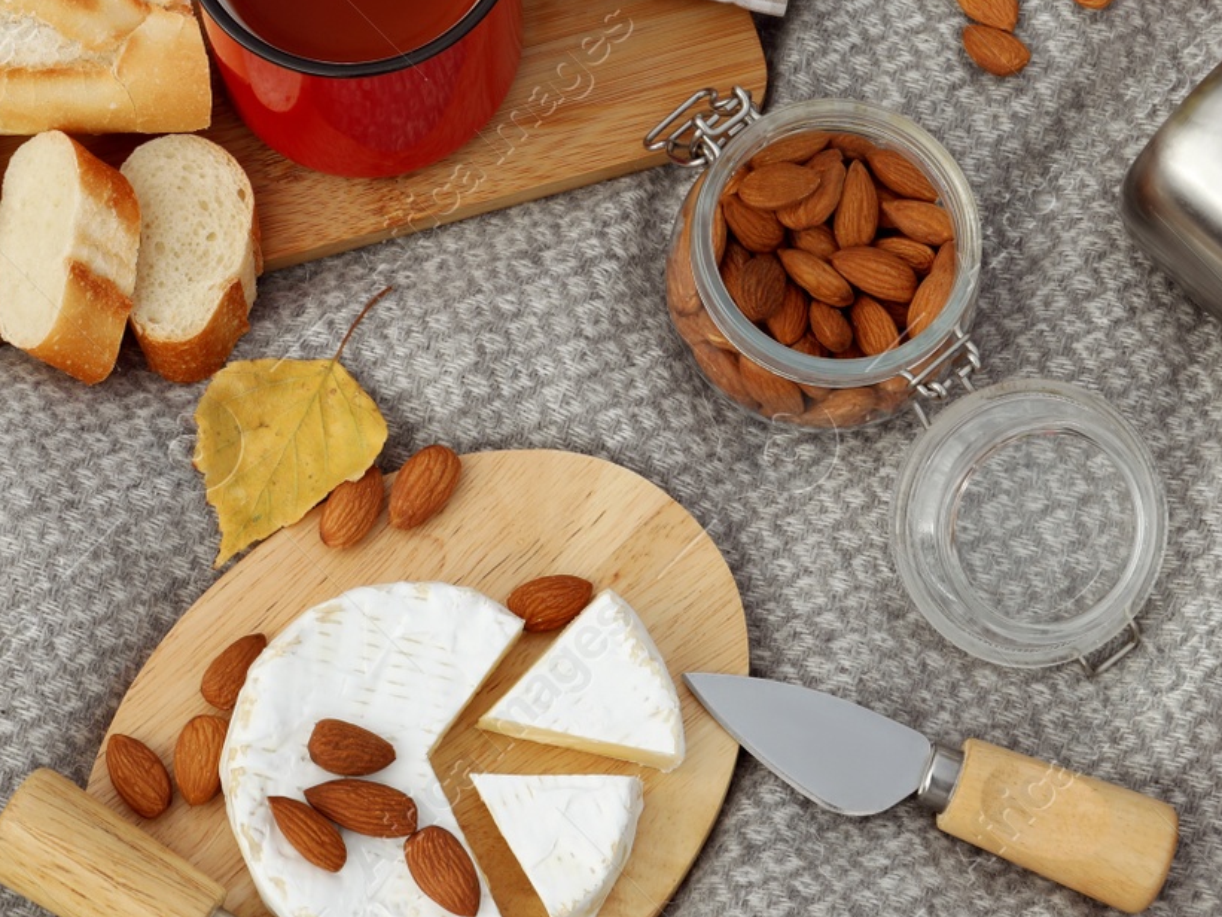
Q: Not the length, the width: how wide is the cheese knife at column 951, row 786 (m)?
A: 0.023 meters
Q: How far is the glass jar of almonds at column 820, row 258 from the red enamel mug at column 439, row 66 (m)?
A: 0.110 meters
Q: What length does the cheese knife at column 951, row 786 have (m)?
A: 0.124 meters
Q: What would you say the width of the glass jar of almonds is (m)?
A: 0.081 meters
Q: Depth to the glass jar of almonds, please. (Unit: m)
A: 0.615 meters
